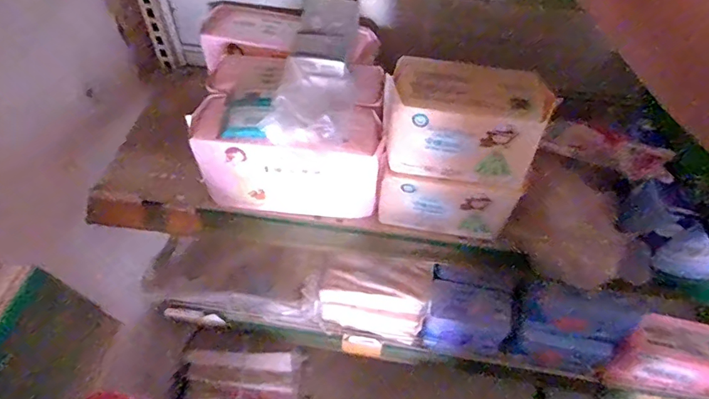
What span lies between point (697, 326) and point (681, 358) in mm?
87

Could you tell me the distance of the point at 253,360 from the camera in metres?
1.237

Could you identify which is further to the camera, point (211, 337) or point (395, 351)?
point (211, 337)

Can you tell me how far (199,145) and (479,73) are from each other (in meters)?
0.346

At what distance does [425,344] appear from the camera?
3.126 feet

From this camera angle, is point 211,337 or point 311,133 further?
point 211,337

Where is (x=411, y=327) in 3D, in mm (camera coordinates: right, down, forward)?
(112, 250, 923)

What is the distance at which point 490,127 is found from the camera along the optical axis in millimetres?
504

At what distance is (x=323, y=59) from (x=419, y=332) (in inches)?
22.58

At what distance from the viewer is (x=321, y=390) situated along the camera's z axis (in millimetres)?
1239

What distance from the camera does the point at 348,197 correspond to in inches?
25.44

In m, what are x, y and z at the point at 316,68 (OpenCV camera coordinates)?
(-0.049, -0.169, 0.618)

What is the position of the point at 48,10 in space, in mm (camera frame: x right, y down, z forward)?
(-451, -279, 725)

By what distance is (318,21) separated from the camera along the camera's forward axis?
2.181ft

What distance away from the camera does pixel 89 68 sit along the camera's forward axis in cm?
80.8

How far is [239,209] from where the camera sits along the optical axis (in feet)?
2.212

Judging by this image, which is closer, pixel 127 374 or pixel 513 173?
pixel 513 173

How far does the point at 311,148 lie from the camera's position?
0.560 meters

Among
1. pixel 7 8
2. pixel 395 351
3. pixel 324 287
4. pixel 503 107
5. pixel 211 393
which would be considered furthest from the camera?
pixel 211 393

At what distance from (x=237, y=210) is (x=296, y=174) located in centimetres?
11.8

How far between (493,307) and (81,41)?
859 millimetres

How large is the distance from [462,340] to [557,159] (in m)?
0.488

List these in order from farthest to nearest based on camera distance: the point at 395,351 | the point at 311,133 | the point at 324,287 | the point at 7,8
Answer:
the point at 395,351 > the point at 324,287 > the point at 7,8 > the point at 311,133
